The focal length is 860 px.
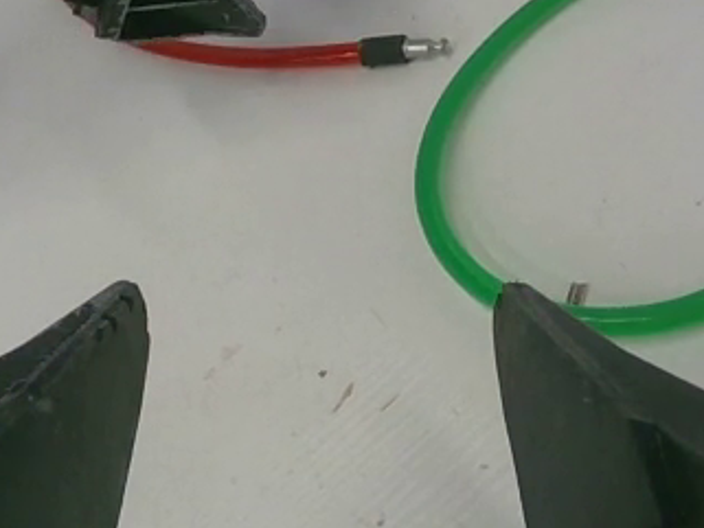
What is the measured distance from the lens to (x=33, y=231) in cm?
51.4

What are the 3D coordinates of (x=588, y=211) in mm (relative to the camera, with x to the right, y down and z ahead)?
(104, -24, 379)

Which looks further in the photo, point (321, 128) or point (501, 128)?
point (321, 128)

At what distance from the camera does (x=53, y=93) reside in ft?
1.877

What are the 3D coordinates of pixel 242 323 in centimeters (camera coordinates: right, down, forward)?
(-5.4, 2.9, 42.3)

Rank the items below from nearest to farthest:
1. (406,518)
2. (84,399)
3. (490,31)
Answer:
(84,399)
(406,518)
(490,31)

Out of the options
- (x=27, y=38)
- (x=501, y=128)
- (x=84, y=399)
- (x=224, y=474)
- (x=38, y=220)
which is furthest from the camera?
(x=27, y=38)

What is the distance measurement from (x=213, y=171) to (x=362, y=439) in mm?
185

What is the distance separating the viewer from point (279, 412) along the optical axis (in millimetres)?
392

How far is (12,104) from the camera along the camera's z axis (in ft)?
1.923

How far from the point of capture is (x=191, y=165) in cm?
48.9

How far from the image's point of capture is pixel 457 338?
0.376 meters

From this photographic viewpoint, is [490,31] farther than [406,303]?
Yes

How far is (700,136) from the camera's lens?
0.375 m

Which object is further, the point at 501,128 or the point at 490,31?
the point at 490,31

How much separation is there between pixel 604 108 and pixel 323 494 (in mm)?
217

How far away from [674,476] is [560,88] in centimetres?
36.2

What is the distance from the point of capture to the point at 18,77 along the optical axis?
0.597m

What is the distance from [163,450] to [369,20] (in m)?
0.262

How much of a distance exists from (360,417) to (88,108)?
0.982 feet

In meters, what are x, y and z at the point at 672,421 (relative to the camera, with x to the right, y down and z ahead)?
(0.032, 0.016, 0.088)

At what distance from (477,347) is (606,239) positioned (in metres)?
0.072

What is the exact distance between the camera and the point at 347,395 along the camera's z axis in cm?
38.3
